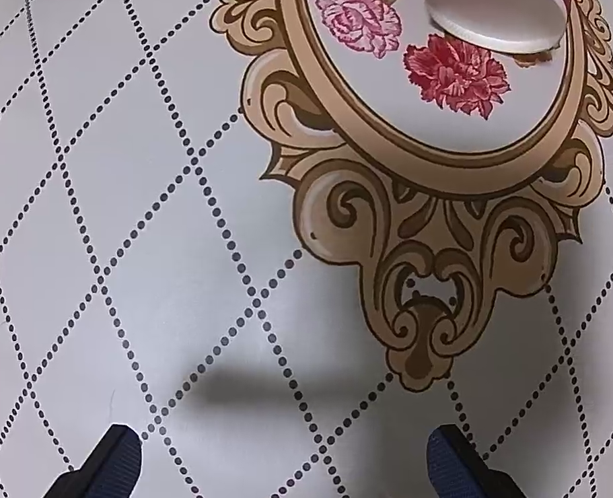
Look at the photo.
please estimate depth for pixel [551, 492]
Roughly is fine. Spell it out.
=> fifteen centimetres
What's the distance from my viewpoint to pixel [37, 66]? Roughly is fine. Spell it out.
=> eighteen centimetres
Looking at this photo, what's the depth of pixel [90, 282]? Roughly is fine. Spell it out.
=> seventeen centimetres
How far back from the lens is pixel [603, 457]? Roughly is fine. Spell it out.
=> fifteen centimetres
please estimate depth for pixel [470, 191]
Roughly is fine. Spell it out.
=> seventeen centimetres
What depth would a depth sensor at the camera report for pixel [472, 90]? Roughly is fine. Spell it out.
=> eighteen centimetres
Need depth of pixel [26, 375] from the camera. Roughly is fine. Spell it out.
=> sixteen centimetres
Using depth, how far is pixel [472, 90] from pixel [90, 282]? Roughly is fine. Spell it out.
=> twenty centimetres
